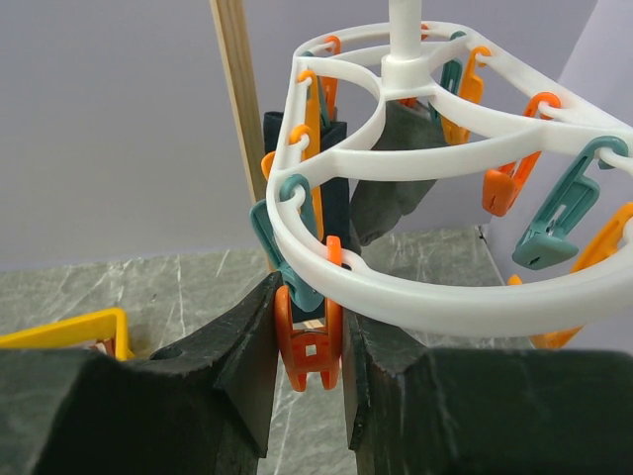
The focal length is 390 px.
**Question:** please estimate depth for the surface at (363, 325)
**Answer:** approximately 9.5 cm

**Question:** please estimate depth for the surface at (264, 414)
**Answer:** approximately 10.5 cm

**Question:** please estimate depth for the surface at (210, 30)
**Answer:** approximately 44.1 cm

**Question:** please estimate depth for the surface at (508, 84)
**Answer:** approximately 54.0 cm

